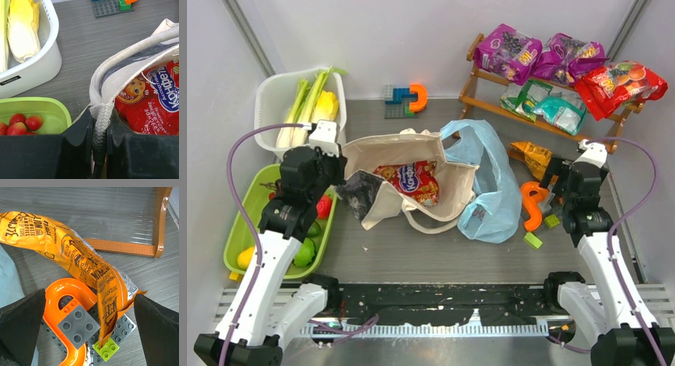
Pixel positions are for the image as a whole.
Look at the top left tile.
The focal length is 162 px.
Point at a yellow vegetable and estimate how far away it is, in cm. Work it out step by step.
Location: (22, 30)
Edges: (7, 32), (37, 30)
Apparent span = sqrt((37 - 7)**2 + (32 - 30)**2) = 30 px
Physical span ~ 8.1 cm
Distance from the camera = focal length * physical span / apparent span = 162 * 8.1 / 30 = 43.7 cm
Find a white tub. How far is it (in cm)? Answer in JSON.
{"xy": [18, 76], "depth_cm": 34.7}
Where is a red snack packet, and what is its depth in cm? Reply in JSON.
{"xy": [171, 100], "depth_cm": 33.5}
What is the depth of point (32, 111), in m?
0.385
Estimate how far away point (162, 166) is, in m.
0.030
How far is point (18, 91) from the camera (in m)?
0.413
